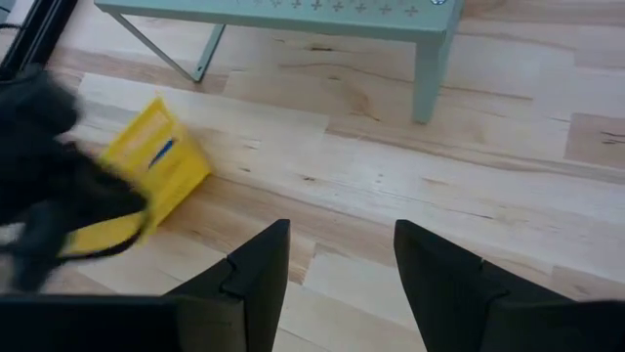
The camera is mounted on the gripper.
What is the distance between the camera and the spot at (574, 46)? It's 292 mm away.
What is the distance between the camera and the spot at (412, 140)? It's 314 mm away.
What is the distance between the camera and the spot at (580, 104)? It's 278 mm away.
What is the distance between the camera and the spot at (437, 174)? It's 299 mm away.
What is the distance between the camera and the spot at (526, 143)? It's 282 mm away.
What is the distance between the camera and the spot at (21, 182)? It's 220 mm away.
